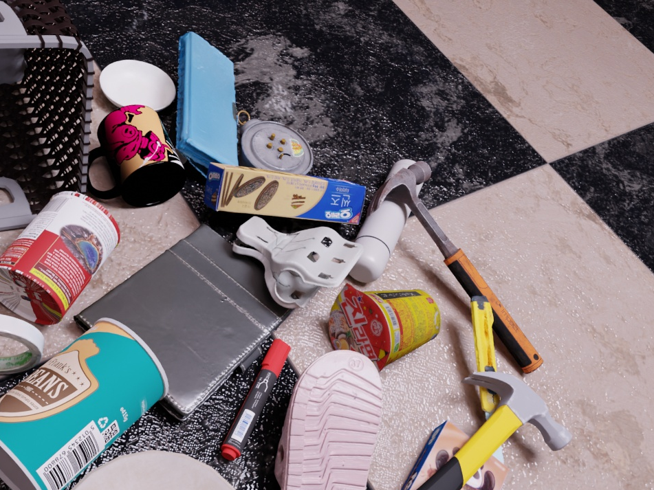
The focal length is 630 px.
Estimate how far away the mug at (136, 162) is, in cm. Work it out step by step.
Edges: (137, 104), (137, 207)
Actual span across the line of sight ≈ 12.7 cm
Apparent span = 207 - 104 = 103 px
Depth = focal length × actual span / apparent span = 630 × 12.7 / 103 = 77.7 cm
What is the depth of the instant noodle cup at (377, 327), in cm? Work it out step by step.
Edges: (327, 324), (440, 324)
Actual span across the line of sight ≈ 13.5 cm
Apparent span = 440 - 327 = 113 px
Depth = focal length × actual span / apparent span = 630 × 13.5 / 113 = 75.3 cm
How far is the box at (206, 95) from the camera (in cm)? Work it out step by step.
Edges: (204, 38), (204, 176)
Actual span across the line of sight ≈ 19.1 cm
Apparent span = 176 - 38 = 138 px
Depth = focal length × actual span / apparent span = 630 × 19.1 / 138 = 87.2 cm
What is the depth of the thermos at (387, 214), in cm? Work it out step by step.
Edges: (413, 160), (357, 281)
Actual span across the line of sight ≈ 18.6 cm
Apparent span = √((413 - 357)² + (281 - 160)²) = 133 px
Depth = focal length × actual span / apparent span = 630 × 18.6 / 133 = 88.1 cm
